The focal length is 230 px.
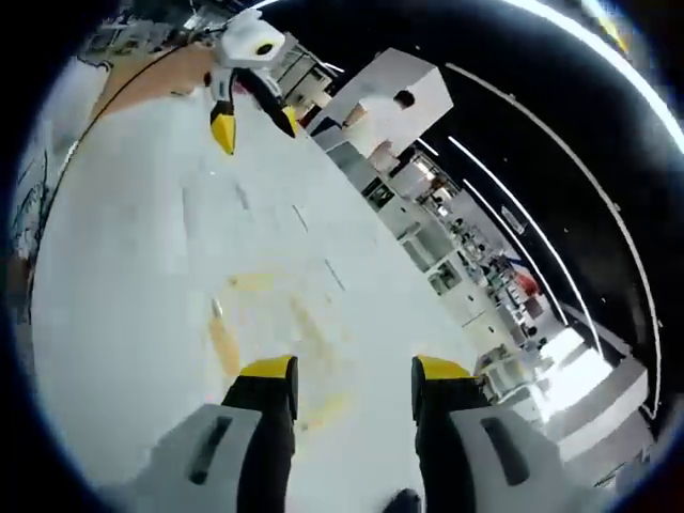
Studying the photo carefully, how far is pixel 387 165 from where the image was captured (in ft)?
9.092

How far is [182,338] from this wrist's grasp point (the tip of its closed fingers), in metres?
0.208

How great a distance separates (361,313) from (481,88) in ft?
11.248

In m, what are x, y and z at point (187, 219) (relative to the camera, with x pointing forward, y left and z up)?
(0.284, 0.263, 0.064)

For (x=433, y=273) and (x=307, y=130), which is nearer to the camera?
(x=433, y=273)

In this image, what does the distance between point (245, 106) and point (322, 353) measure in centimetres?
126.3

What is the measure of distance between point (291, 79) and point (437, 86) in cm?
460.8

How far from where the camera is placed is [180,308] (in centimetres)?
20.3

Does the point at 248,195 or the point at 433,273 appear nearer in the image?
the point at 248,195

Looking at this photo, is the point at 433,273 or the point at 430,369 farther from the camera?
the point at 433,273

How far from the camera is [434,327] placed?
69.3cm

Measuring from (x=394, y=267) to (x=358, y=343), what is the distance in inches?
17.49

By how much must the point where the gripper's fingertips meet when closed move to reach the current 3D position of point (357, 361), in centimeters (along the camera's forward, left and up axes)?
(23.1, 0.3, -11.8)

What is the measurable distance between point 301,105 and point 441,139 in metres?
4.088

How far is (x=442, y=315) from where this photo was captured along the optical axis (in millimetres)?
838

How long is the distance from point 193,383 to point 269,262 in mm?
243

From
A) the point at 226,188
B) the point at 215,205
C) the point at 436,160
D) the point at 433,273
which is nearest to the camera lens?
the point at 215,205

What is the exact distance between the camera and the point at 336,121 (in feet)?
9.657

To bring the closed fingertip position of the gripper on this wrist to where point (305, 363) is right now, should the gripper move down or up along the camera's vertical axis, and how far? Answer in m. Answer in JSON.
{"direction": "down", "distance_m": 0.089}

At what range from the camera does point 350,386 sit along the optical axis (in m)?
0.309

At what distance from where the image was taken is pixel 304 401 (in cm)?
24.1

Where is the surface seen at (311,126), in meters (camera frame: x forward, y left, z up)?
(3.229, 0.685, 2.213)

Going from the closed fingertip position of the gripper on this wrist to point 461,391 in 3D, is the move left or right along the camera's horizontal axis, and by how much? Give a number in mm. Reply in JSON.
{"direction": "right", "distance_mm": 32}

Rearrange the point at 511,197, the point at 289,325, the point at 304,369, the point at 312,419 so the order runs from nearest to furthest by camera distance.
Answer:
the point at 312,419 < the point at 304,369 < the point at 289,325 < the point at 511,197

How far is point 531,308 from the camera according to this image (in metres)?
3.595

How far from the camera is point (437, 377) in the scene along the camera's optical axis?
0.084 metres

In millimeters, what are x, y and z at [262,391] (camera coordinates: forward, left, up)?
(73, 36, -52)
